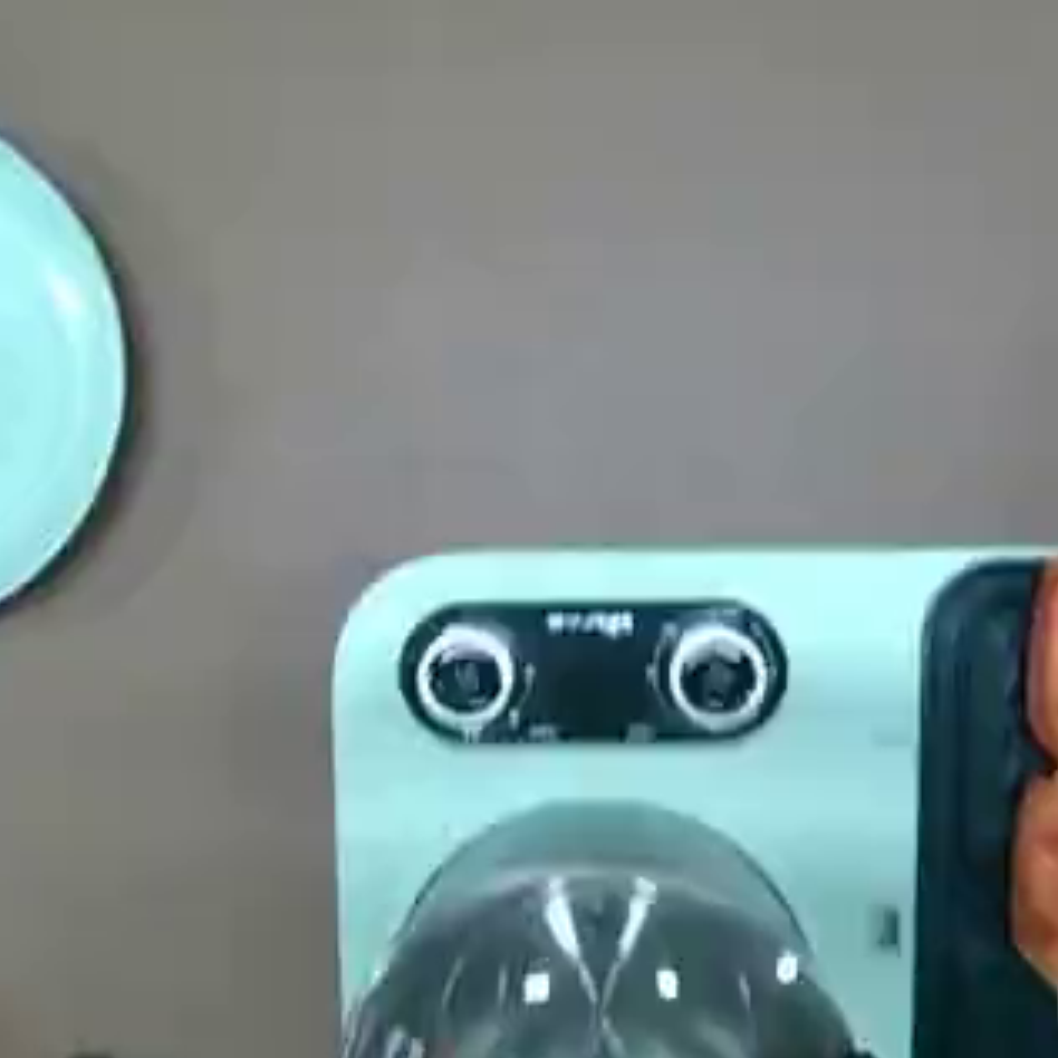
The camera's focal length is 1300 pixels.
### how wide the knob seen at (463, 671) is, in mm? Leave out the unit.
37

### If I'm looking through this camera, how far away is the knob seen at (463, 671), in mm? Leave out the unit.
450

